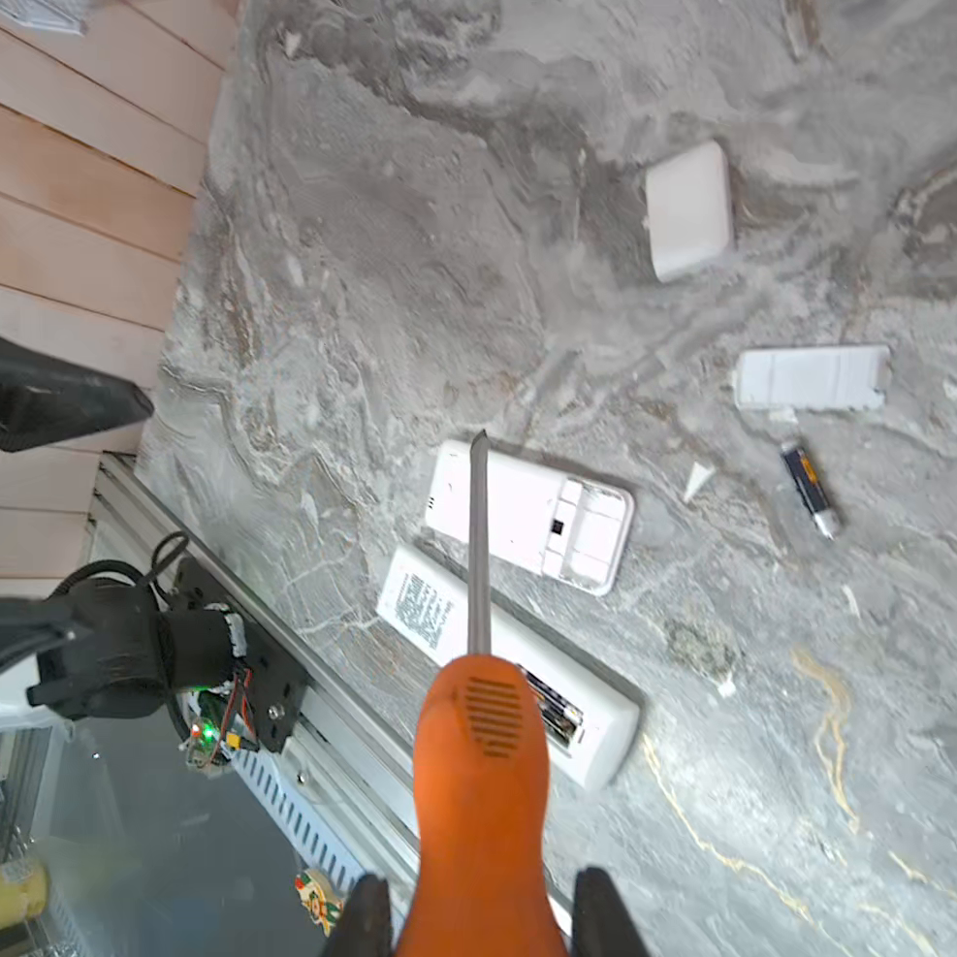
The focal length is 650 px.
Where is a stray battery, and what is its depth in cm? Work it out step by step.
Location: (795, 454)
Endpoints: (787, 443), (835, 537)
Size in the image = sqrt((835 - 787)**2 + (537 - 443)**2) = 106 px
Physical size ~ 4.3 cm
Depth = focal length * physical size / size in the image = 650 * 4.3 / 106 = 26.4 cm
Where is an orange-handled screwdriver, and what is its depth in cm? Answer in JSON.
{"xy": [478, 946], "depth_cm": 7.2}
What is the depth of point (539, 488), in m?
0.352
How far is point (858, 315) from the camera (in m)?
0.277
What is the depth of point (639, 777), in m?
0.333
